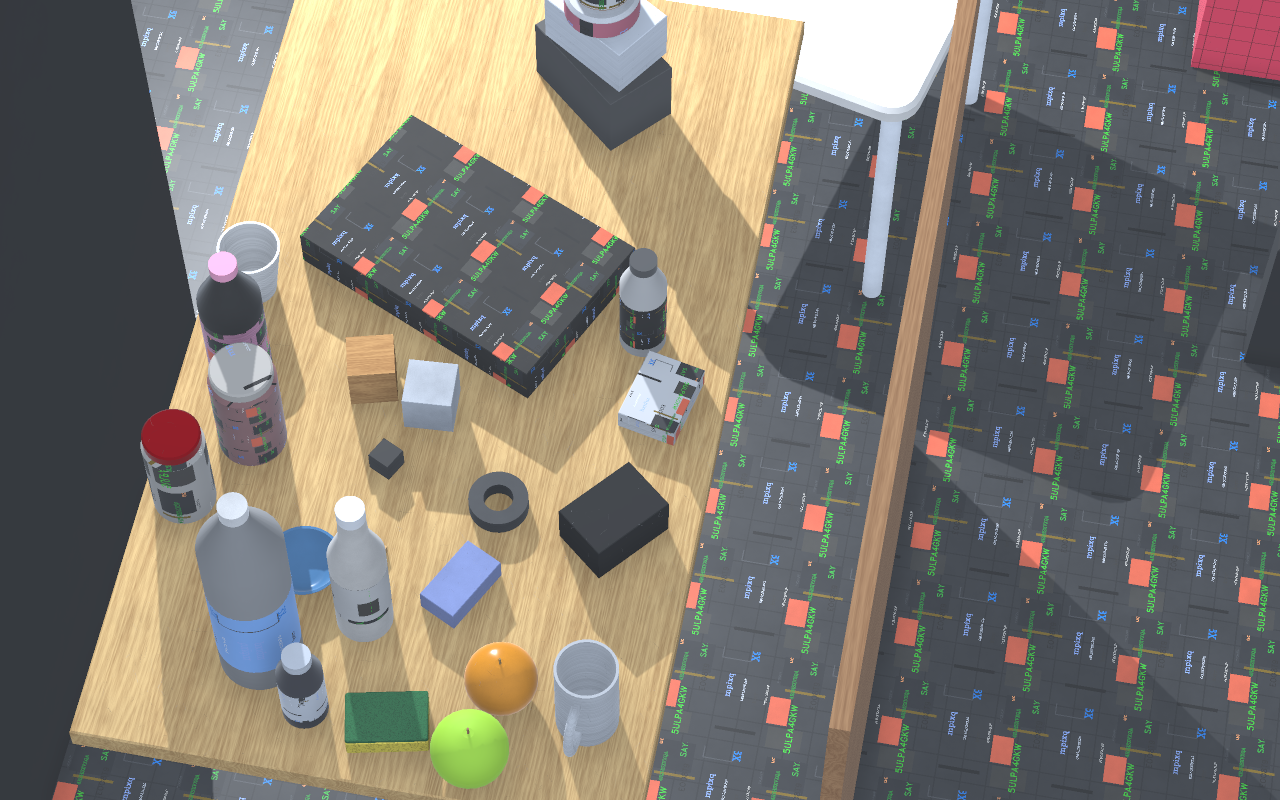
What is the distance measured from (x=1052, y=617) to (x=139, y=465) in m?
1.27

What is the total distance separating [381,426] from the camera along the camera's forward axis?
11.786 feet

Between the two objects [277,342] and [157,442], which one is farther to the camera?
[277,342]

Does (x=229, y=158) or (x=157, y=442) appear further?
(x=229, y=158)

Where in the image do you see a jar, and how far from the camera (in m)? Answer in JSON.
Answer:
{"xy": [178, 466], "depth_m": 3.426}

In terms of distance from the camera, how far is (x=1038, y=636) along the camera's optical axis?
14.797 ft

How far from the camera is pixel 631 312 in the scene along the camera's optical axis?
140.48 inches

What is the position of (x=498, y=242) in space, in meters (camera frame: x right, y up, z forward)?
(-0.156, 0.174, 3.656)

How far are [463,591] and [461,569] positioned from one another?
0.03 meters

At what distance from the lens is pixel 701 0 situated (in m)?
4.49

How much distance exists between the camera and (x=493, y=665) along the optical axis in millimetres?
3366

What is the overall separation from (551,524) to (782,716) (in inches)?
39.46

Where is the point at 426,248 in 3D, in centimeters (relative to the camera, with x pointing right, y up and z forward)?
(-23.5, 16.7, 365.2)

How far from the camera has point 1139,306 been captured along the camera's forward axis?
188.45 inches

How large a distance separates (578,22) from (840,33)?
2.894ft

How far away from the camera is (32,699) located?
4199 millimetres

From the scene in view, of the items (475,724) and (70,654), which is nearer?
(475,724)

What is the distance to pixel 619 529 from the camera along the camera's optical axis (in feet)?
11.37
